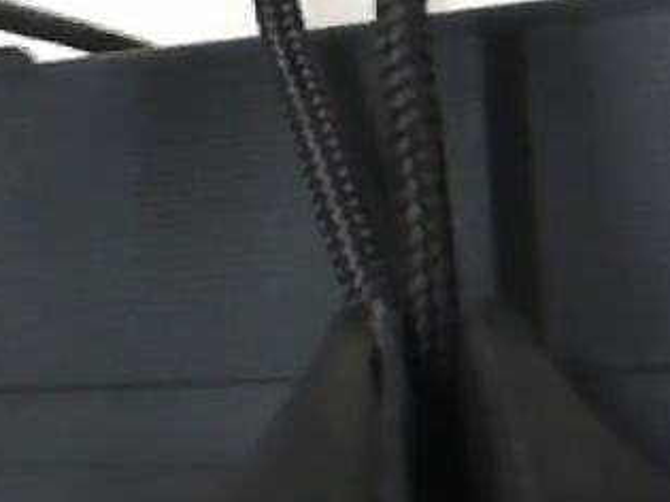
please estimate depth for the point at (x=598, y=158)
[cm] It's 13 cm away.
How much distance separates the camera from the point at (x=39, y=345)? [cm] I'd estimate 17 cm.
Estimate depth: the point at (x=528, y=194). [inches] About 5 in from the camera.
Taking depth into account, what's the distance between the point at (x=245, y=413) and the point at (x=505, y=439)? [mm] It's about 69 mm.
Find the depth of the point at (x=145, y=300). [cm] Around 16 cm.
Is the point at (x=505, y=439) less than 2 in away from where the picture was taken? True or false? False
